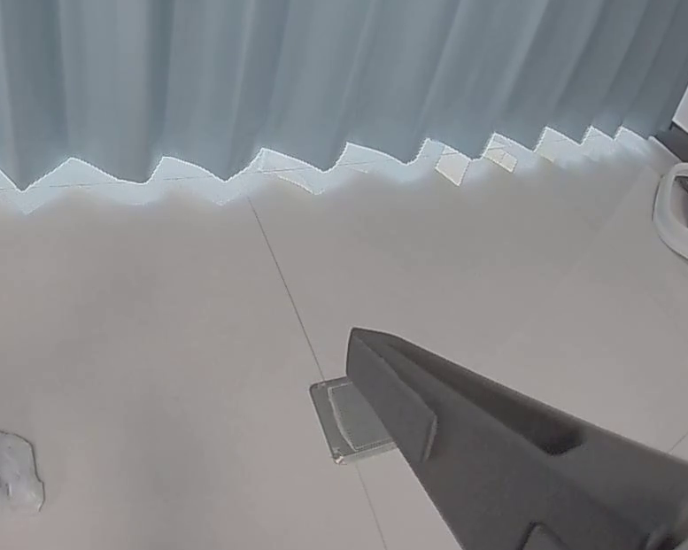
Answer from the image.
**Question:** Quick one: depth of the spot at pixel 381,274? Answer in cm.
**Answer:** 82.7 centimetres

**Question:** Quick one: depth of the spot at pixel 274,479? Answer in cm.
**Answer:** 56.8 centimetres

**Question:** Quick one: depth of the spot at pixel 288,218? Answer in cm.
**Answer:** 85.3 centimetres

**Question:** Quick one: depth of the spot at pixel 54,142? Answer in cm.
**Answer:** 67.6 centimetres

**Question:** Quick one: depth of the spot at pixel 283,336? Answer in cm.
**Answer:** 69.7 centimetres

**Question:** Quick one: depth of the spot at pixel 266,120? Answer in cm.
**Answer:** 83.6 centimetres

